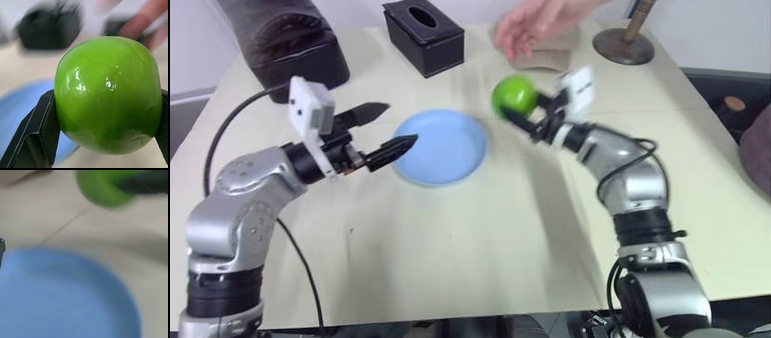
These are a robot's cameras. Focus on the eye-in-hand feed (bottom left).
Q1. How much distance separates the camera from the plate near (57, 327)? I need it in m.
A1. 0.258 meters

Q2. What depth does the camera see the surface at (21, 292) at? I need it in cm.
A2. 28.5 centimeters

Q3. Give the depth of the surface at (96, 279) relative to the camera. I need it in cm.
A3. 30.0 centimeters

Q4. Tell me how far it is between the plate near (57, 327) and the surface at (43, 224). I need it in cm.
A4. 18.3 centimeters

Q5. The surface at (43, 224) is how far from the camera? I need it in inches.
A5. 15.6 inches

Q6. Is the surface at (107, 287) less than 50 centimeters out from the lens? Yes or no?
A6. yes

